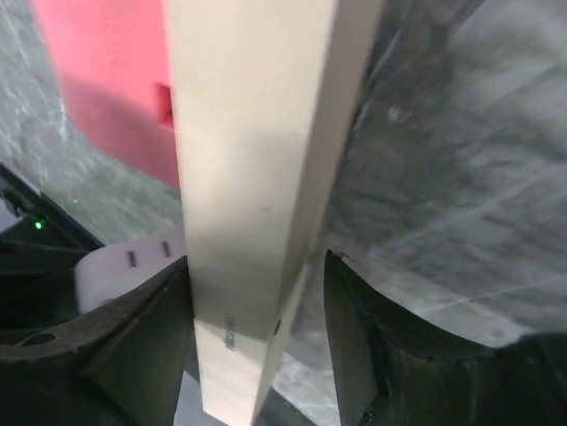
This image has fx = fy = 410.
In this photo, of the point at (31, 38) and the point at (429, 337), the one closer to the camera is the point at (429, 337).
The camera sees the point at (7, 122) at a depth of 33.8 cm.
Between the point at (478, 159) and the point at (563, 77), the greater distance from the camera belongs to the point at (478, 159).
